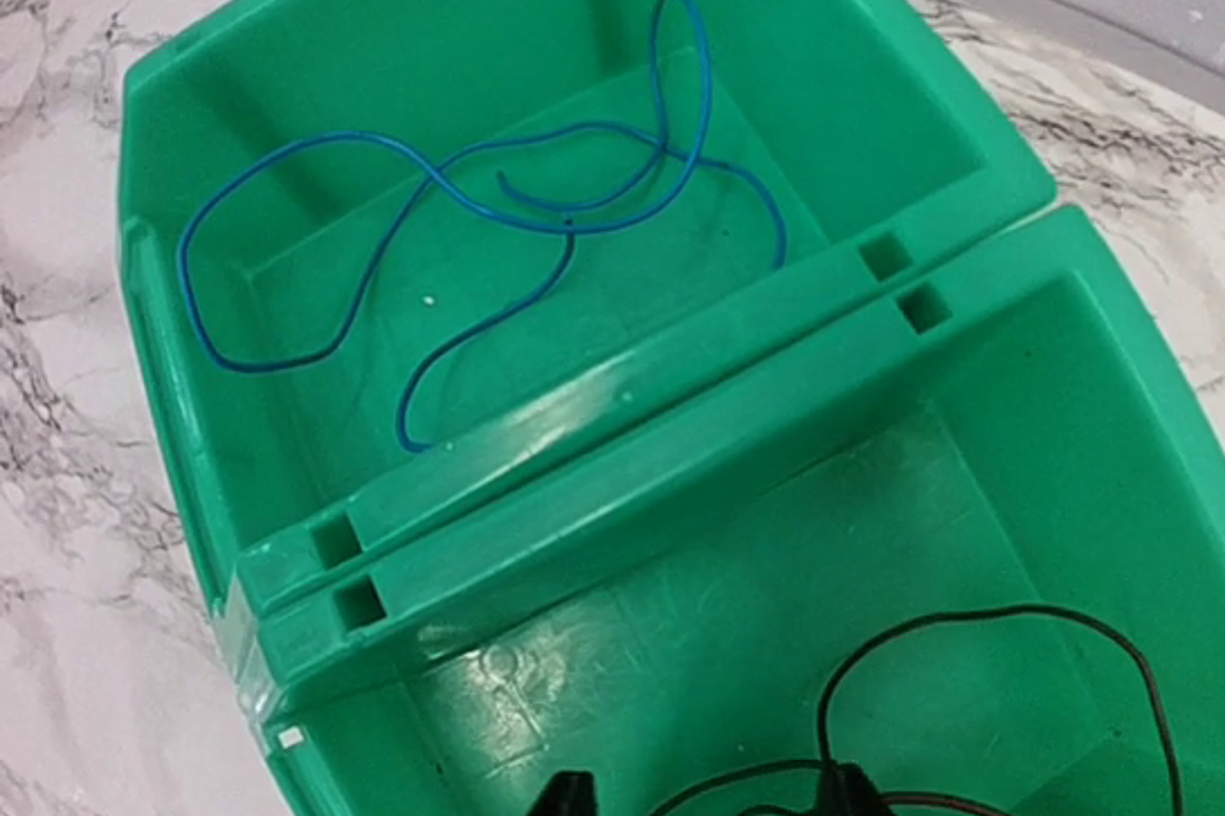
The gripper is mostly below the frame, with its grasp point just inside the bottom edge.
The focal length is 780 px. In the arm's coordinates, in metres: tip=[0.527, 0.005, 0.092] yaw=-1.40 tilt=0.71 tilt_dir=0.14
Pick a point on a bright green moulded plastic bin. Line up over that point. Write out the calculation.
Bright green moulded plastic bin: pixel (486, 14)
Going straight down, the gripper lands at: (699, 726)
Error right in the image ≈ -0.048 m
Error up in the image ≈ 0.155 m
Image right, in the arm's axes = (cos(yaw), sin(yaw)) = (cos(-1.40), sin(-1.40)) = (0.170, -0.985)
Image up, in the arm's axes = (-sin(yaw), cos(yaw)) = (0.985, 0.170)
Move = error right · image right + error up · image up = -0.048 · (0.170, -0.985) + 0.155 · (0.985, 0.170) = (0.145, 0.074) m
New position = tip + move = (0.527, 0.005) + (0.145, 0.074) = (0.672, 0.079) m
Distance to move = √(0.145² + 0.074²) = 0.163 m
Lined up to begin with (within 0.02 m)? 0.163 ≥ 0.02, so no
